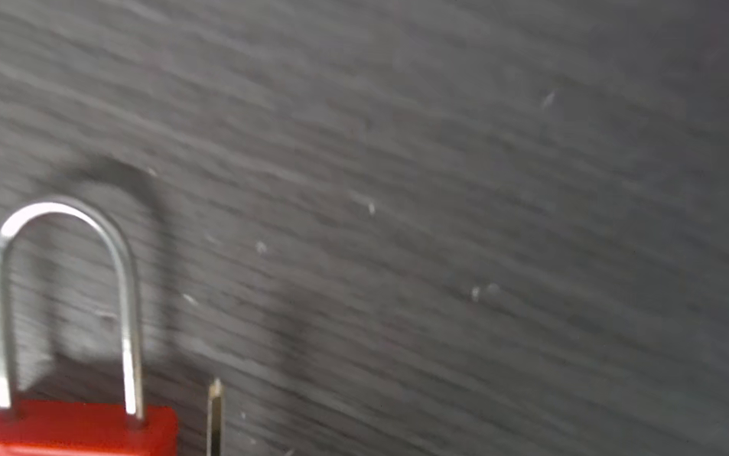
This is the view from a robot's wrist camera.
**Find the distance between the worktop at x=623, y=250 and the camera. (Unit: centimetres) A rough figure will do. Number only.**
11

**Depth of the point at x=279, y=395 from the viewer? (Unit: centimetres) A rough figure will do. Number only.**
10

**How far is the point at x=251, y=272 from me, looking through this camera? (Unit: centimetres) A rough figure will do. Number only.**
10

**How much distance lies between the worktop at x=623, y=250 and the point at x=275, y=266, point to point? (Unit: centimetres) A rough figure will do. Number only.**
6

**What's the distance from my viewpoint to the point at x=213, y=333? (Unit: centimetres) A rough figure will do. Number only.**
10

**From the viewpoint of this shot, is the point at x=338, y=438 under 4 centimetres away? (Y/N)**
N

